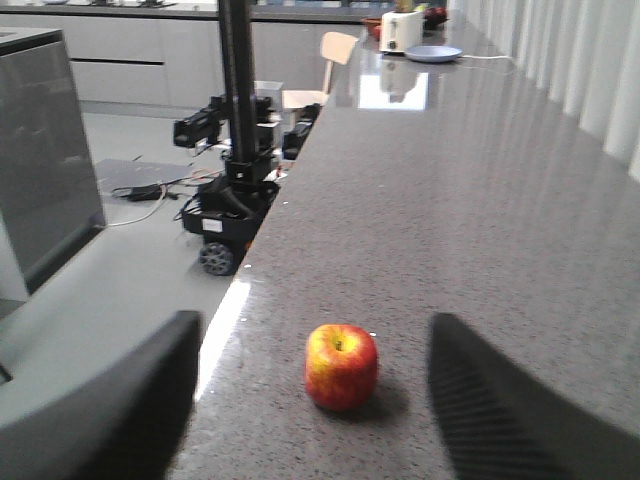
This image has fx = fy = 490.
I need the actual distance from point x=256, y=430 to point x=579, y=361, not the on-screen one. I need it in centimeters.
Roughly 33.9cm.
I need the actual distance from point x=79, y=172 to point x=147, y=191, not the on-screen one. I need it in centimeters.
Roughly 58.7cm.
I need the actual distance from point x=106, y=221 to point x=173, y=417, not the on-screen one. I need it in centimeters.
Roughly 267.1cm.
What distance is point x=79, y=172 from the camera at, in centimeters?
Estimated at 228.8cm.
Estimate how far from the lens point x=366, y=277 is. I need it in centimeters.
Around 65.0cm.
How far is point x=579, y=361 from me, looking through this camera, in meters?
About 0.518m.
